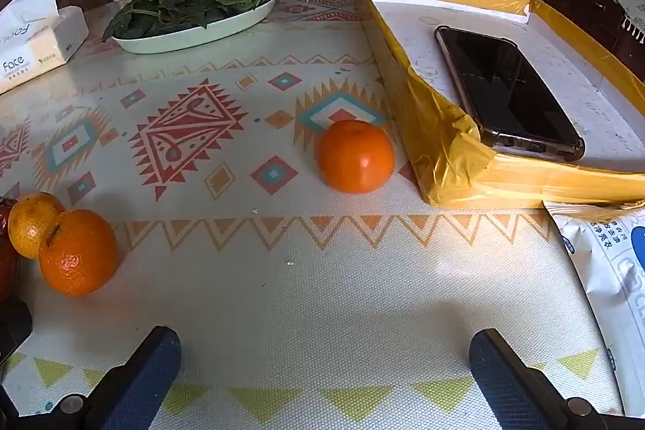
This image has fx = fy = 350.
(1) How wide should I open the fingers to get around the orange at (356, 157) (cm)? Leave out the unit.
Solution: 3
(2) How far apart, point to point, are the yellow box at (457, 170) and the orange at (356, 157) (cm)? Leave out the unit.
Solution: 4
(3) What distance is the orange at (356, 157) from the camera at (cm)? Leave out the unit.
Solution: 14
